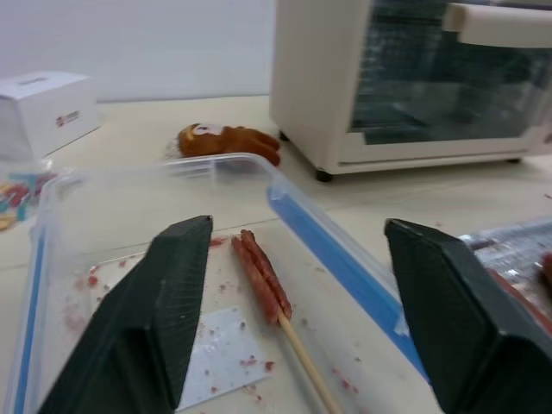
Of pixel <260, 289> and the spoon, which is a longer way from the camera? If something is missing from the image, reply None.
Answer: None
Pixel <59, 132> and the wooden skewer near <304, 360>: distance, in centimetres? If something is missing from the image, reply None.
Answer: Roughly 38.1 centimeters
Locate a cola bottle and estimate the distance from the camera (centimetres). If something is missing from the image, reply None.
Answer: None
